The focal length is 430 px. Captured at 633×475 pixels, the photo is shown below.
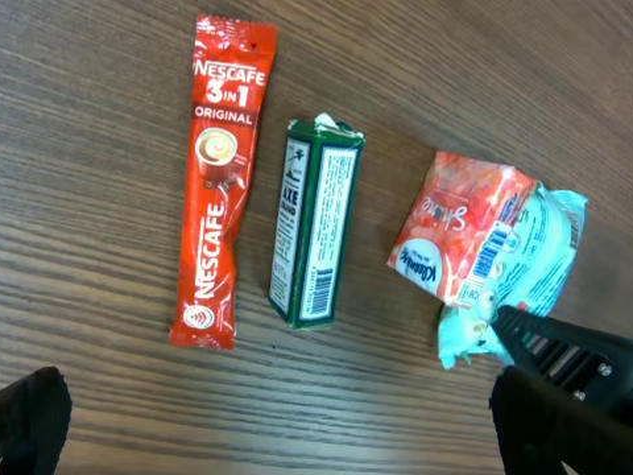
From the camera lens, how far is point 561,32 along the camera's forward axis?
0.262 metres

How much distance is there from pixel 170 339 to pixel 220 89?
126 mm

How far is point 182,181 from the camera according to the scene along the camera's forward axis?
0.194 m

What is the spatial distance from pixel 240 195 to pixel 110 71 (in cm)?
7.4

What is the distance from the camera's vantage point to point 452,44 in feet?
0.762

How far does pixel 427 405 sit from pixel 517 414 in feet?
0.848

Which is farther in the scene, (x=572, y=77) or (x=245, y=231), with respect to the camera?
(x=572, y=77)

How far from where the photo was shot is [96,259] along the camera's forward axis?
189 mm

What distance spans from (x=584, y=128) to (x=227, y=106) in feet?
0.809

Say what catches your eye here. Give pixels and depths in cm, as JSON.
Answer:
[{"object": "red Nescafe stick", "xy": [219, 173], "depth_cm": 18.9}, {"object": "red-and-white packet", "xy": [460, 238], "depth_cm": 21.9}, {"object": "green pack", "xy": [311, 218], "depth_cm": 19.2}]

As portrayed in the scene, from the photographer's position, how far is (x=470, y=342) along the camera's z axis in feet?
0.883

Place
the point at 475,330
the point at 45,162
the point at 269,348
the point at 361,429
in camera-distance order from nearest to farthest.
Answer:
the point at 45,162, the point at 269,348, the point at 475,330, the point at 361,429

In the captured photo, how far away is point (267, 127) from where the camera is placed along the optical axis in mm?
203

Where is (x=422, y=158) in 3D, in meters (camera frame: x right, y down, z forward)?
(0.060, -0.045, 0.249)

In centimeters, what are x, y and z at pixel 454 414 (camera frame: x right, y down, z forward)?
(10.8, 14.0, 34.6)

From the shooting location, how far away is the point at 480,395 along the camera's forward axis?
0.352 meters

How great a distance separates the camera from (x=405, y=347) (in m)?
0.296

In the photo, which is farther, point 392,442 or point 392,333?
point 392,442
